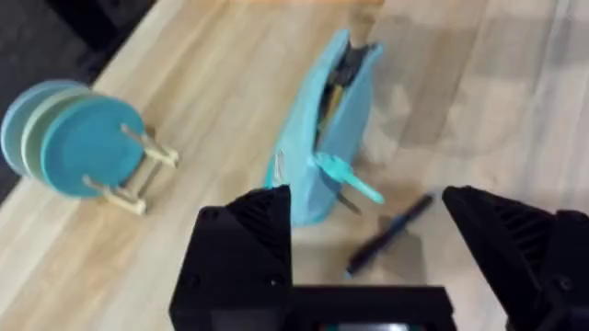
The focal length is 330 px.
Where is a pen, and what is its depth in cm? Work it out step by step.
Location: (364, 254)
Endpoints: (345, 273), (429, 194)
Size in the image = √((429 - 345)² + (273 - 194)²) = 115 px
True size ≈ 13.1 cm
Depth = focal length · true size / size in the image = 330 · 13.1 / 115 = 37.6 cm
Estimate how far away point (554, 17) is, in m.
0.463
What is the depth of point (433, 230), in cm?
37.6
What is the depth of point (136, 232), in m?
0.390
